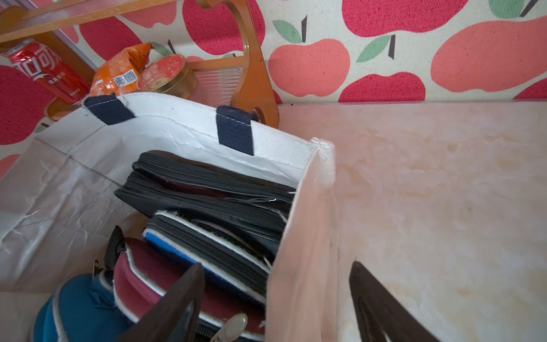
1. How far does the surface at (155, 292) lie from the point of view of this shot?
It's 16.6 cm away.
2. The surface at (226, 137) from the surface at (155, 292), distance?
I'd say 14.1 cm.
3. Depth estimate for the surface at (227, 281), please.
17.0 cm from the camera.
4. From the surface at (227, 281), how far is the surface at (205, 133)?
The distance is about 13.1 cm.
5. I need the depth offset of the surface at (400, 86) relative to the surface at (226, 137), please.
The gap is 24.2 cm.
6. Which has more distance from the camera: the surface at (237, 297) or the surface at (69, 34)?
The surface at (69, 34) is more distant.
